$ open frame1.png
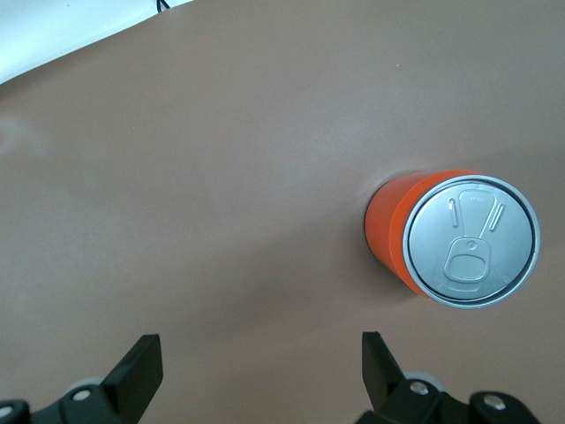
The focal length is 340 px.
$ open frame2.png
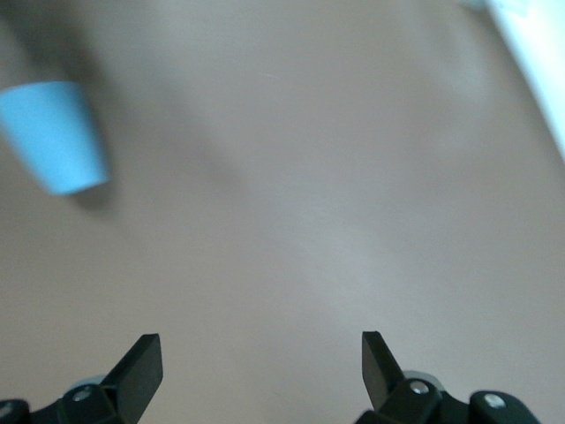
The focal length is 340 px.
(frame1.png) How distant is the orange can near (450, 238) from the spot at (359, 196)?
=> 22.2 cm
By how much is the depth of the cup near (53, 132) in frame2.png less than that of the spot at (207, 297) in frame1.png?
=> 30.0 cm
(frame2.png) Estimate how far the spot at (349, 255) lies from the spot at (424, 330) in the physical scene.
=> 16.1 cm
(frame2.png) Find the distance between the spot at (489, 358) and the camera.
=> 50.2 cm
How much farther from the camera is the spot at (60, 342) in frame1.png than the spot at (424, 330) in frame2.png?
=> 18.7 cm
